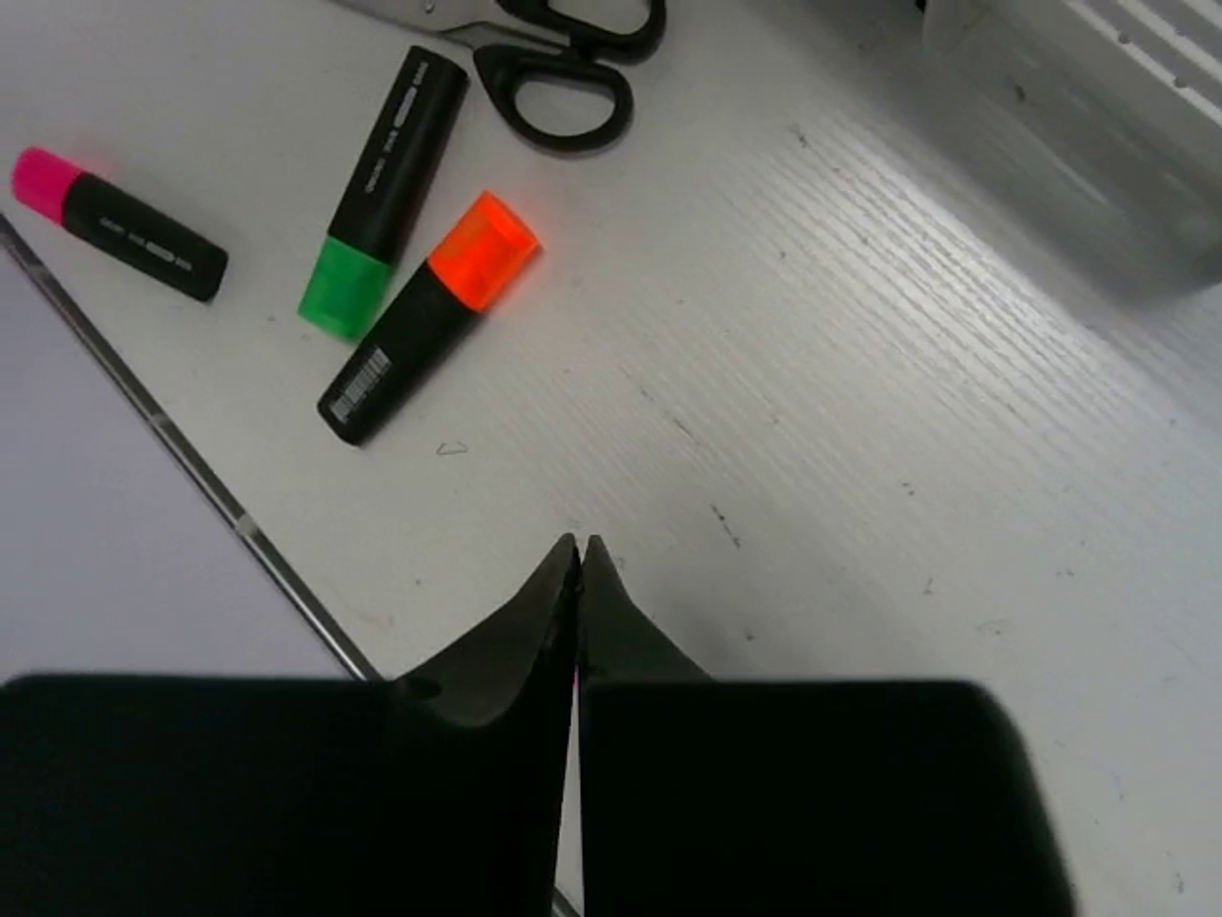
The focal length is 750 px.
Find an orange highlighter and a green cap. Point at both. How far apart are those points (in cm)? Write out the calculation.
Orange highlighter: at (489, 243), depth ≈ 25.3 cm
Green cap: at (346, 291), depth ≈ 27.1 cm
Difference across the image ≈ 5.6 cm
Depth difference = 27.1 - 25.3 = 1.8 cm
Straight-line distance = sqrt(difference across the image^2 + depth difference^2) = sqrt(5.6^2 + 1.8^2) = 5.9 cm
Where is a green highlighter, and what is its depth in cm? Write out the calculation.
Pixel: (388, 186)
Opposite edges: (328, 332), (440, 55)
Apparent size = sqrt((440 - 328)^2 + (332 - 55)^2) = 299 px
True size ≈ 10.5 cm
Distance from the camera = focal length * true size / apparent size = 750 * 10.5 / 299 = 26.3 cm
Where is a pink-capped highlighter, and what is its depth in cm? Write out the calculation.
Pixel: (73, 199)
Opposite edges: (103, 251), (132, 197)
Apparent size = sqrt((132 - 103)^2 + (251 - 197)^2) = 61 px
True size ≈ 2.5 cm
Distance from the camera = focal length * true size / apparent size = 750 * 2.5 / 61 = 30.7 cm
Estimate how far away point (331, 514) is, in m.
0.299
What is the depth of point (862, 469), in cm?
23.5
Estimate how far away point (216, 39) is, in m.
0.297
